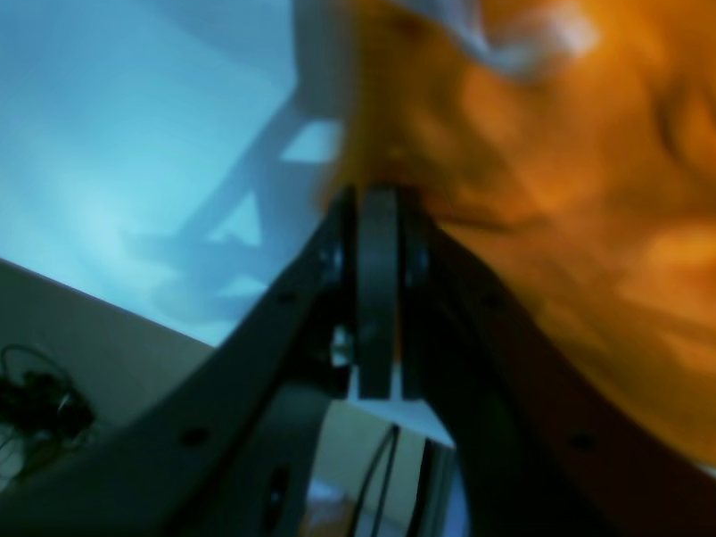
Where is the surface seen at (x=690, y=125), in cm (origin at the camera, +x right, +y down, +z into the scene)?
(7.5, -3.2, 10.5)

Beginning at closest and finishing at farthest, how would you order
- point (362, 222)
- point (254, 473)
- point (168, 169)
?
point (254, 473) → point (362, 222) → point (168, 169)

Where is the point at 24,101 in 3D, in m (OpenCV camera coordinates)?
(-0.101, -0.051, 0.153)

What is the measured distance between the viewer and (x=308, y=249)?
98 millimetres

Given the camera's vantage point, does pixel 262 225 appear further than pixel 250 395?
Yes

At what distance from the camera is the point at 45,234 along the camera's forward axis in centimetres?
18.8

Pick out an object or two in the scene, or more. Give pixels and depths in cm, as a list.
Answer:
- t-shirt (707, 237): 11.5 cm

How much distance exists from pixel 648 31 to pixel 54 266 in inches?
8.29

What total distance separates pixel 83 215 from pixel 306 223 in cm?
8.4

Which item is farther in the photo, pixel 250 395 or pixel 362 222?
pixel 362 222

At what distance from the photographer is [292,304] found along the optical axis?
0.274ft

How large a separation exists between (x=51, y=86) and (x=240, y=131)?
59mm

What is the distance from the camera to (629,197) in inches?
4.59

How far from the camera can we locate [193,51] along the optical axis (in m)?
0.13

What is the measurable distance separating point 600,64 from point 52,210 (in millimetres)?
180

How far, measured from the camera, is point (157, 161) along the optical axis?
0.499 ft

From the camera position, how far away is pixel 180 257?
0.575 ft

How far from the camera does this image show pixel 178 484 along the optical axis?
52mm
